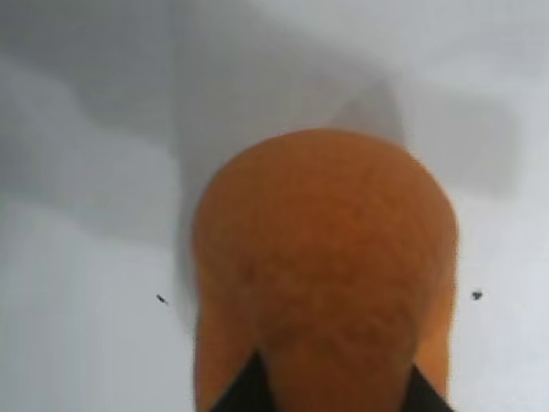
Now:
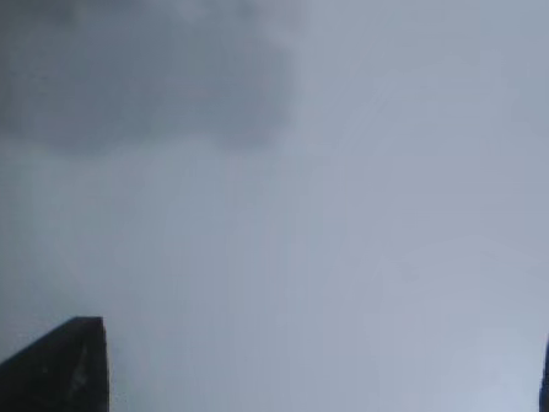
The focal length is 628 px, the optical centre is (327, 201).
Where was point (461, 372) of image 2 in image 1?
[449, 26]
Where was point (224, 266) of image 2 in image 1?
out of view
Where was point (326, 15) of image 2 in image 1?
out of view
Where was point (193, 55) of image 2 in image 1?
out of view
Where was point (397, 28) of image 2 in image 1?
out of view
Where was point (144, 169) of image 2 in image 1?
out of view
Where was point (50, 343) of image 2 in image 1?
on the gripper
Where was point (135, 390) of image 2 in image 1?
out of view
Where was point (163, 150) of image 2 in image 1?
out of view
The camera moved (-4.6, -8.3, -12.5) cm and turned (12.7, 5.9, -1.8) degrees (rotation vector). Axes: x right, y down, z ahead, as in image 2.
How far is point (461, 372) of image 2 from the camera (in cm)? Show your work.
In image 1: (449, 26)
Lens distortion: small
Without the rotation = (449, 26) rotated by (-12.7, -5.9, 1.8) degrees = (383, 174)
Parallax in y = 174 - 372 = -198 px
Pixels from centre = 174 - 201 = -27 px
Depth = (focal length * move down - pixels from centre * move ahead) / parallax = (628 * (-8.3) - (-27) * (-12.5)) / (-198) = (-5212.4 - 337.5) / (-198) = -5549.9 / (-198) = 28.0 cm
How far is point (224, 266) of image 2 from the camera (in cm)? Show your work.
In image 1: out of view, so can't triangulate
Estimated depth: about 28.3 cm
